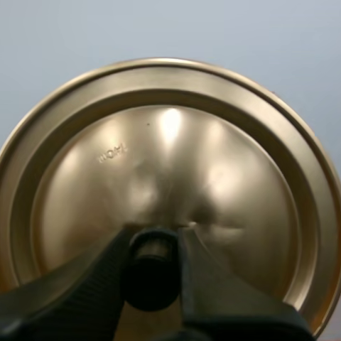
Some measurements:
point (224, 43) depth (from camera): 14.8 inches
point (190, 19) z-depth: 14.4 inches
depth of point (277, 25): 14.8 inches
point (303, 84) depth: 15.7 inches
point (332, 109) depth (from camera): 16.3 inches
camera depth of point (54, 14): 14.3 inches
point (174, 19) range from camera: 14.4 inches
